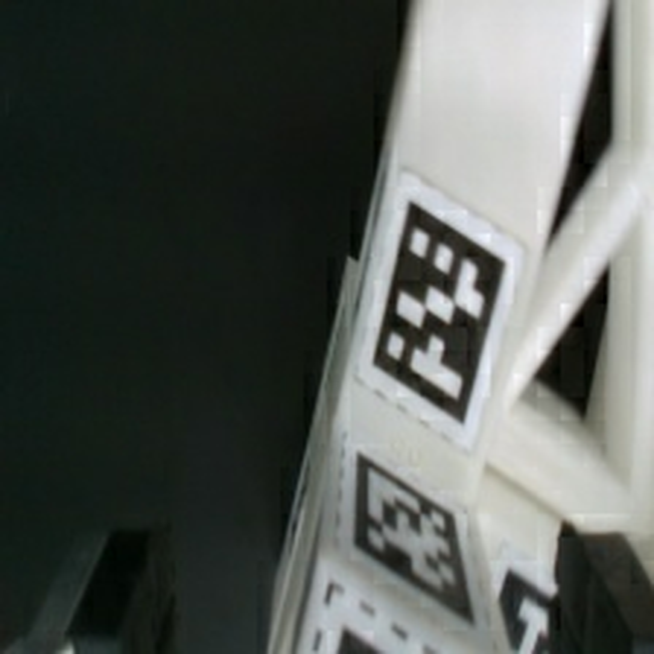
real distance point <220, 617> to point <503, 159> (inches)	7
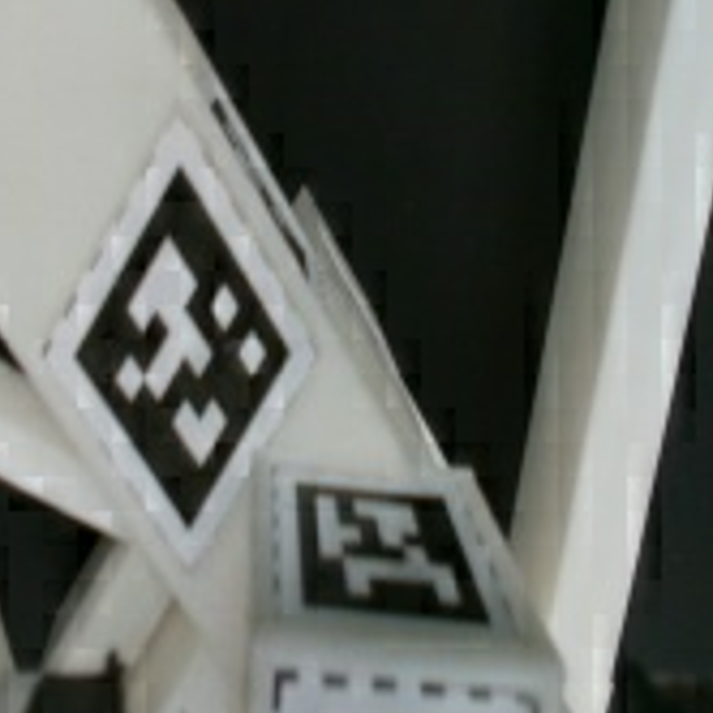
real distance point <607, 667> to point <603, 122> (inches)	3
